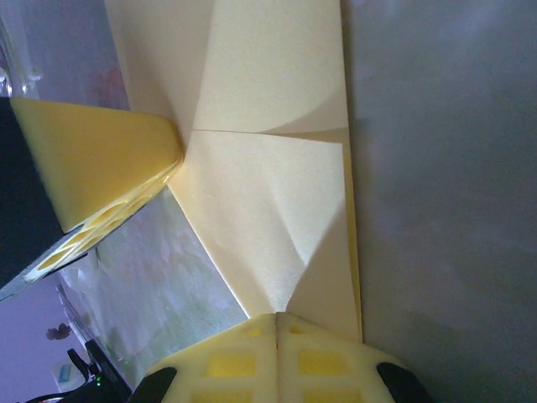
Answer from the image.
how far in front of the tool tip is the paper at (247, 75), along the approach about 1.1 cm
The gripper needs to line up with the paper at (247, 75); what side-to-side move does that take? 0.7 cm left
